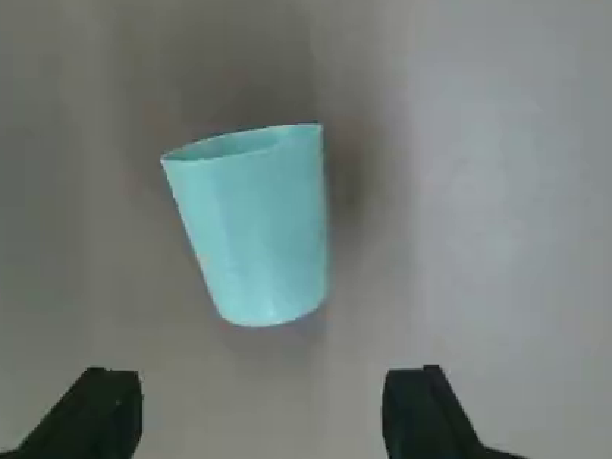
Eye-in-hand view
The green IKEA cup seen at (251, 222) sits 0.241 m from the camera.
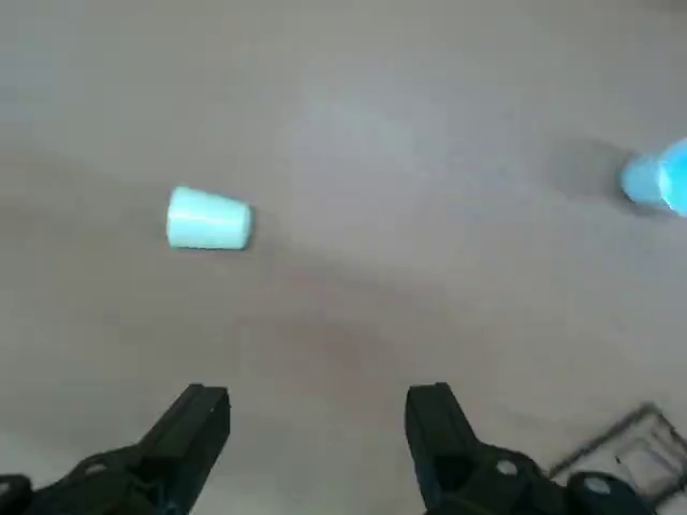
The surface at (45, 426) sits 0.592 m from the camera.
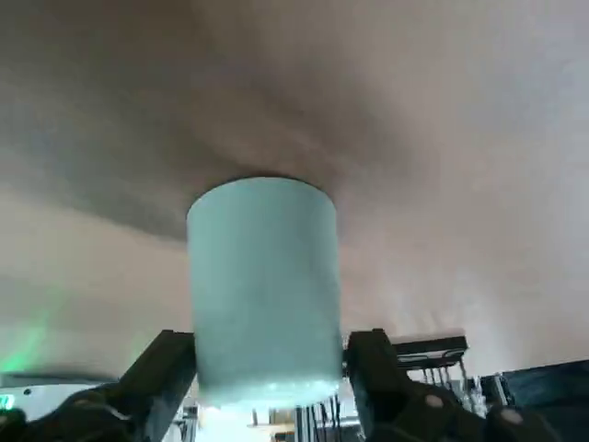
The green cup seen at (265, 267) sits 0.126 m from the camera.
